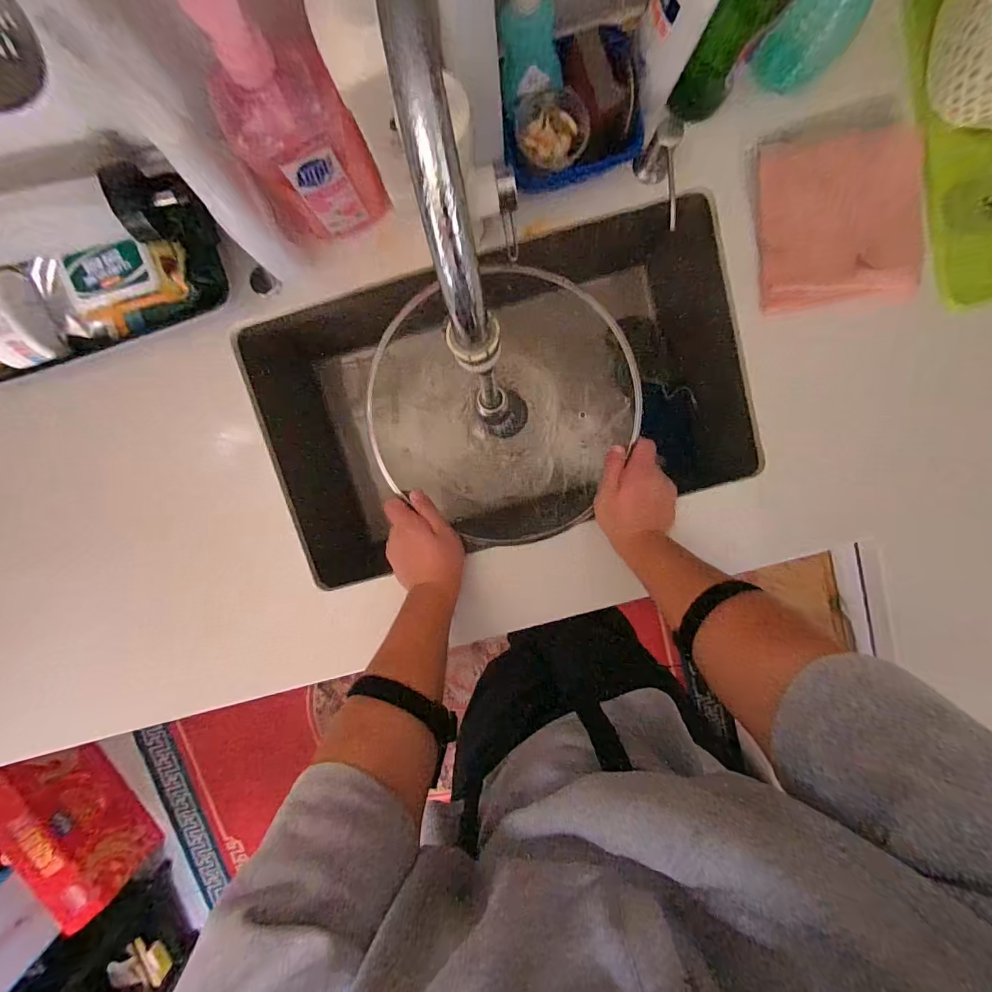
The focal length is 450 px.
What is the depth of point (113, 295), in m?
0.469
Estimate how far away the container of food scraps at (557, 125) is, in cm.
46.1
